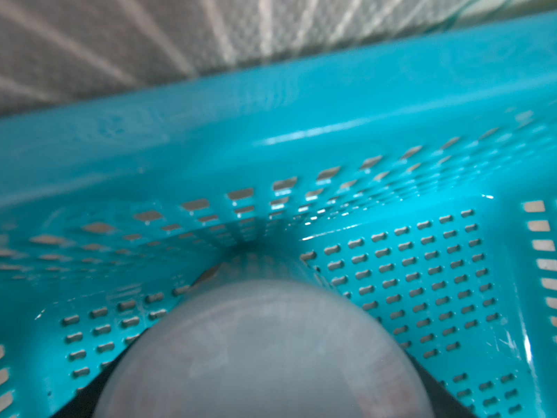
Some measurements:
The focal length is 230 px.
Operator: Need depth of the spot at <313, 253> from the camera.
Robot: Its depth is about 14.1 cm.
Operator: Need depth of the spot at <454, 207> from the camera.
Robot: Its depth is about 15.4 cm.
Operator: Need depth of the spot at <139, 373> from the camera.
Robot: Its depth is about 4.8 cm.
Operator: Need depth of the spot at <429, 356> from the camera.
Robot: Its depth is about 15.3 cm.
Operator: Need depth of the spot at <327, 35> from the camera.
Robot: Its depth is about 4.8 cm.
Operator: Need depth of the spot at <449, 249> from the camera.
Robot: Its depth is about 15.6 cm.
